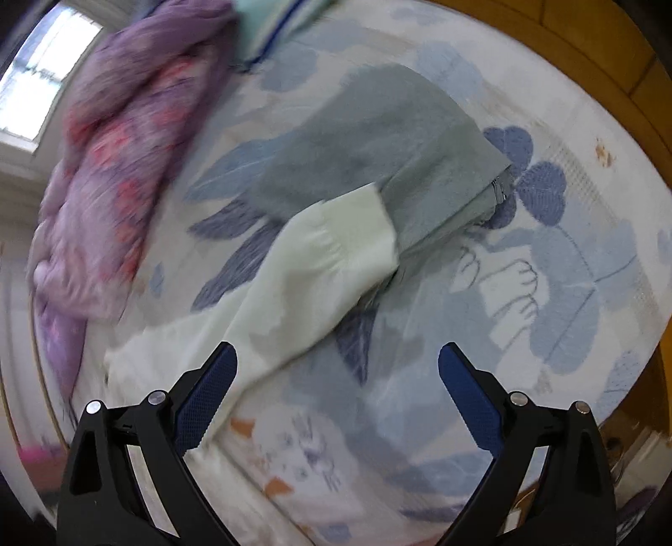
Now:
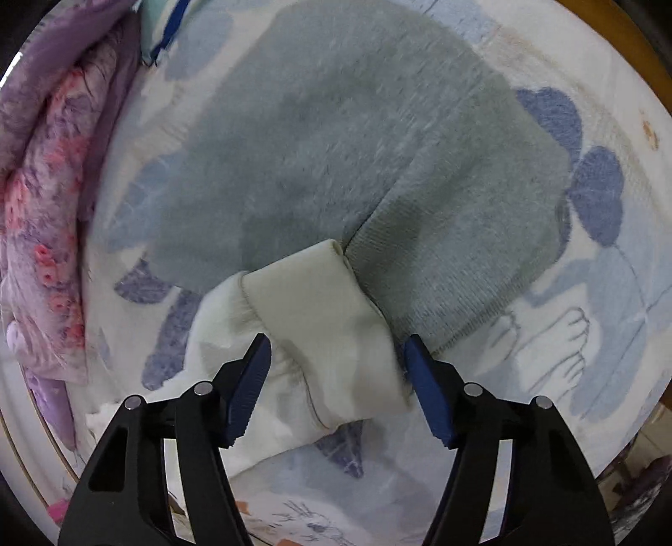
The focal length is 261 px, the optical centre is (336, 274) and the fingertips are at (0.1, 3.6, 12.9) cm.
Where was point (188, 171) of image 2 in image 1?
[297, 149]
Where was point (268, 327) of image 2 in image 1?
[332, 229]
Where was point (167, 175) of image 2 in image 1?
[261, 153]
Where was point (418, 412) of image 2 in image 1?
[413, 315]
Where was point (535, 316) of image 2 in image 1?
[490, 258]
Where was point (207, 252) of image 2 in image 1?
[298, 194]
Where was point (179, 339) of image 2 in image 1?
[246, 263]
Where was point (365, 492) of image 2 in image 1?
[364, 402]
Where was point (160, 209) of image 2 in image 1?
[254, 174]
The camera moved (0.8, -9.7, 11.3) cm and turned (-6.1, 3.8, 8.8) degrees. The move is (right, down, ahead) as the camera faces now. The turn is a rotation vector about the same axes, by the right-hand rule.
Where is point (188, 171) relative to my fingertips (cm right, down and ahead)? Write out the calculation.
Match in image 1: (297, 149)
Lens distortion: too large to triangulate
Depth by eye ~ 14.0 cm
Right of the camera ~ -9.6 cm
Down from the camera ~ -6.7 cm
Offset = (right, down, depth) - fingertips = (-9.6, -6.7, 14.0) - (0.1, 3.6, 12.9) = (-9.7, -10.3, 1.1) cm
Between the fingers? no
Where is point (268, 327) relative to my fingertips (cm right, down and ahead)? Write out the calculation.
Match in image 1: (332, 229)
Lens distortion: small
Corrected for the turn = (332, 229) rotated by (6.1, -3.8, -8.8) degrees = (305, 202)
Disparity in y = 202 - 327 = -125 px
Pixels from centre = 202 - 274 = -72 px
Depth = (focal length * move down - pixels from centre * move ahead) / disparity = (261 * (-9.7) - (-72) * 11.3) / (-125) = (-2531.7 - (-813.6)) / (-125) = -1718.1 / (-125) = 13.7 cm
Right of the camera ~ -3.8 cm
Down from the camera ~ 2.9 cm
Offset = (right, down, depth) - fingertips = (-3.8, 2.9, 13.7) - (0.1, 3.6, 12.9) = (-3.9, -0.7, 0.8) cm
Between the fingers? maybe
